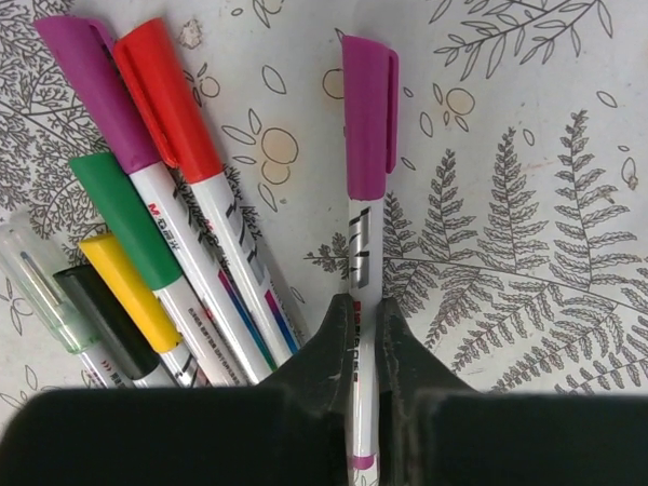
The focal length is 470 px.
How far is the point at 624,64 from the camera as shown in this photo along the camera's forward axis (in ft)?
0.386

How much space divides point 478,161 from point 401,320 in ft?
0.171

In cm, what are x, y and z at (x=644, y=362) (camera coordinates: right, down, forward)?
(11.0, 4.1, 14.8)

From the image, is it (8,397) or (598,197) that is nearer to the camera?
(598,197)

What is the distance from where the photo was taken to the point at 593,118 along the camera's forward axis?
0.404 ft

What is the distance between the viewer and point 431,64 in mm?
124

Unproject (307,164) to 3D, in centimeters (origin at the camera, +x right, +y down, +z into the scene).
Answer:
(-0.4, -2.3, 13.8)

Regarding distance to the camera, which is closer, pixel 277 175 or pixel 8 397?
pixel 277 175

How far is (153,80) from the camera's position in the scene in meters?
0.123

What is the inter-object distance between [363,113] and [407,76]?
1.9 centimetres

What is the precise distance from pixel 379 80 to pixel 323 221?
4.6 cm

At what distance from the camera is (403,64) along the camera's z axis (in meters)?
0.125

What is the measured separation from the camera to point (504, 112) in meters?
0.126

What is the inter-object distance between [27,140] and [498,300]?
0.150 metres

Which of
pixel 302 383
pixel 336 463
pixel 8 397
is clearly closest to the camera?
pixel 336 463

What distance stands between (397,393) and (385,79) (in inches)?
3.10

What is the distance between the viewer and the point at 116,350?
157mm

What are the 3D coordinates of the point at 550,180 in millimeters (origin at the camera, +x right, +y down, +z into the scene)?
(66, -18, 131)

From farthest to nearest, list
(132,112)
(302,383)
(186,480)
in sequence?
(132,112) > (302,383) > (186,480)

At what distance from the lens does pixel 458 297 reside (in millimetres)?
147

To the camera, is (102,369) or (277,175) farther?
(102,369)

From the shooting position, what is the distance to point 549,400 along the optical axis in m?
0.032
